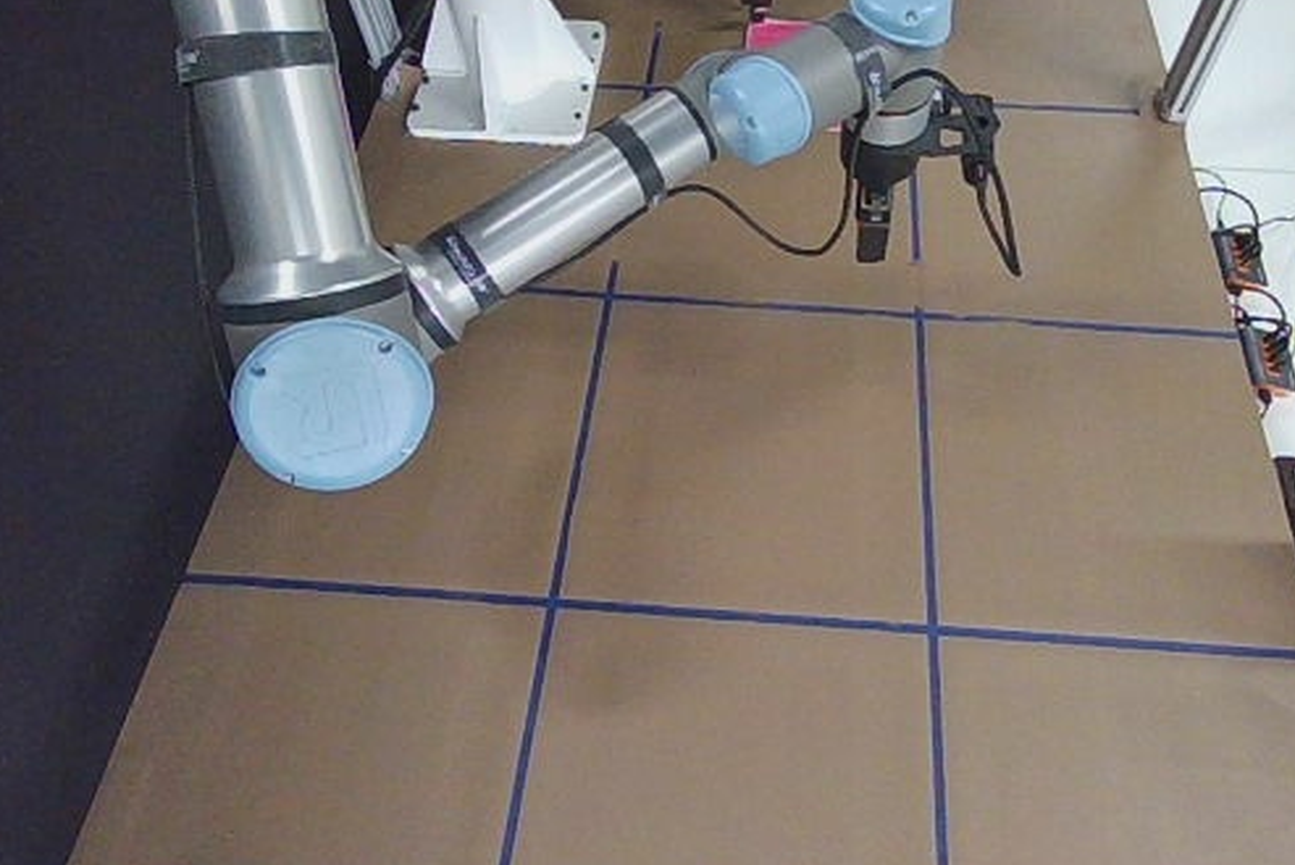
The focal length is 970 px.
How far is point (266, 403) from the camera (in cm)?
58.4
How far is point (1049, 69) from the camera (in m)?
1.51
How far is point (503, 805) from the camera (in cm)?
91.2
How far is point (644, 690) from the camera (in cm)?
97.4
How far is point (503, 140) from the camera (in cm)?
140.6
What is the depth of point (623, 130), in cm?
80.6
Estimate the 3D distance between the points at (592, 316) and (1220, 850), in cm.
86.8
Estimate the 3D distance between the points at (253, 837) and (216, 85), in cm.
70.4
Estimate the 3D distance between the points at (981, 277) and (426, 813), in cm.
88.1
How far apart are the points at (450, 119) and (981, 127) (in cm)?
86.0
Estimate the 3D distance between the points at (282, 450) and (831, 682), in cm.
60.4
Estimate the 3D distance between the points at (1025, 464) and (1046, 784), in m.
0.34
